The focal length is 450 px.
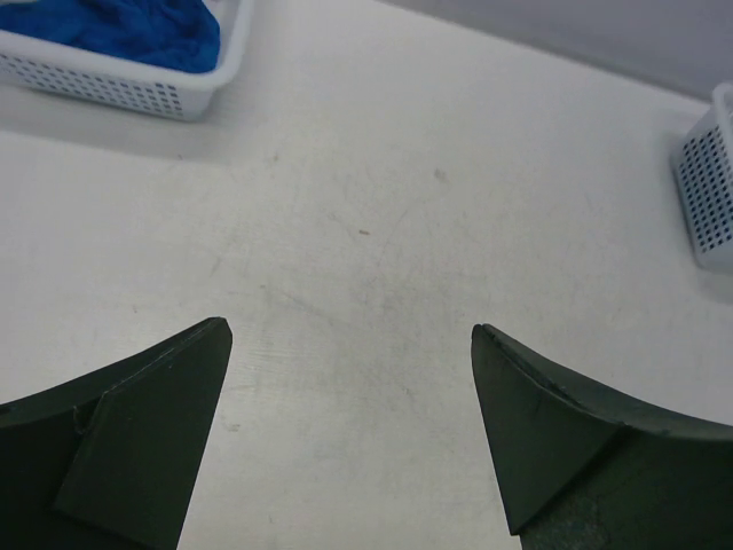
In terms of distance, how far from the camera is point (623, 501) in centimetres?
6.2

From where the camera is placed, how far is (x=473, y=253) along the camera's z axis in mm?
515

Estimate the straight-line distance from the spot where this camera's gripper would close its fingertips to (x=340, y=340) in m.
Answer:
0.292

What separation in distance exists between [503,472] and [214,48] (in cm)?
50.2

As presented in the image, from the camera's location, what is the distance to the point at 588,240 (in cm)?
57.2

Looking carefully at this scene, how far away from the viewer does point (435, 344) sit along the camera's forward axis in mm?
465

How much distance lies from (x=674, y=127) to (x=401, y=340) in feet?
1.954

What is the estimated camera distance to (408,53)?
0.593 metres

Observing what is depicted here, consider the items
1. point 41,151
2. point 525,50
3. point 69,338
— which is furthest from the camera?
point 525,50

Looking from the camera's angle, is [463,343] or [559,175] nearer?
[463,343]

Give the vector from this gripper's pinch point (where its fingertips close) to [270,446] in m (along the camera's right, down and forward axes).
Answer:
(-0.076, 0.127, 0.241)

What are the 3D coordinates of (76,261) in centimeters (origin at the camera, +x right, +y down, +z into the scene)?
(-25.4, -1.6, 39.4)

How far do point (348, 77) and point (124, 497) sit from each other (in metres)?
0.547

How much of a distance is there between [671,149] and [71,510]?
835 millimetres

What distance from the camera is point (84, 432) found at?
0.074 meters

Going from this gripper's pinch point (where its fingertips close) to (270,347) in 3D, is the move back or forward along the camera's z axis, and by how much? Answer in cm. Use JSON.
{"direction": "forward", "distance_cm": 26.8}

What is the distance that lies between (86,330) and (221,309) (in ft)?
0.366

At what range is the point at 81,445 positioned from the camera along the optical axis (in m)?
0.073

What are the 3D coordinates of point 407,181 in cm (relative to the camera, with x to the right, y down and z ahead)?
(5.0, -11.4, 52.1)

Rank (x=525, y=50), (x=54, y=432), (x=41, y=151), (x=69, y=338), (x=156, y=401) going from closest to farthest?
(x=54, y=432), (x=156, y=401), (x=69, y=338), (x=41, y=151), (x=525, y=50)

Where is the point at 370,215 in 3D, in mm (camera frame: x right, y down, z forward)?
(7, -70, 493)

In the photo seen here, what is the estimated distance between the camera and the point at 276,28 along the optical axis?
1.784ft

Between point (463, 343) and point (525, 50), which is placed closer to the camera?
point (463, 343)

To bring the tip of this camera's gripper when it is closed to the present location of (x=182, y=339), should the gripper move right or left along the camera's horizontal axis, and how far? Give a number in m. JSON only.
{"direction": "left", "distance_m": 0.044}

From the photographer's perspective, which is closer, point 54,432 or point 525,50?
point 54,432

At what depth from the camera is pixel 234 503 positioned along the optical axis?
36.9cm

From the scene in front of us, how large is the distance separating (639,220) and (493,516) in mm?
439
